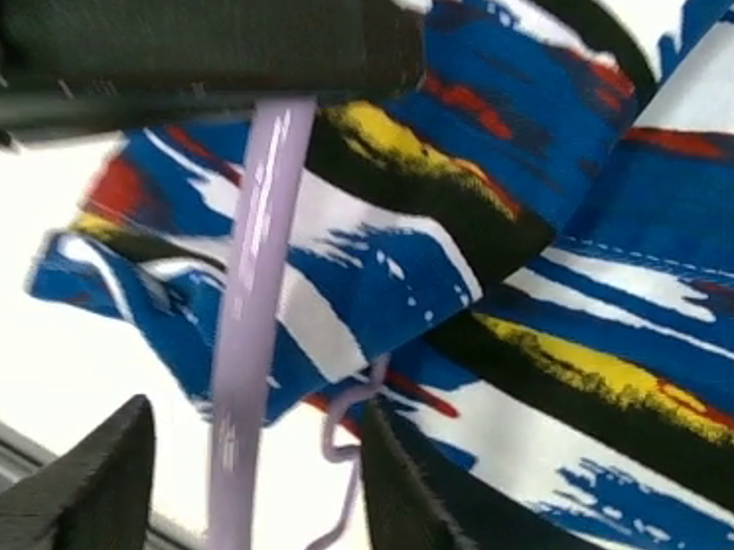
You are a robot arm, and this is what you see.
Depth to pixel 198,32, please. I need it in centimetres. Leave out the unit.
13.0
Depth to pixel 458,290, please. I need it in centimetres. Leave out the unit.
18.9
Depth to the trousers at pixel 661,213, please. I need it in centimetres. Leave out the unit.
21.5
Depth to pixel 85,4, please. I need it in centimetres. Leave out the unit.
12.5
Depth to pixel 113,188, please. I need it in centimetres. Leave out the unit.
23.1
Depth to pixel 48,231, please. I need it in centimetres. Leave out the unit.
32.8
